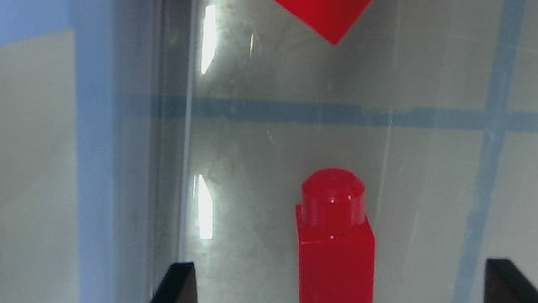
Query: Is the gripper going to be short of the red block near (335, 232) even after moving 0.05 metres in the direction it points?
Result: Nope.
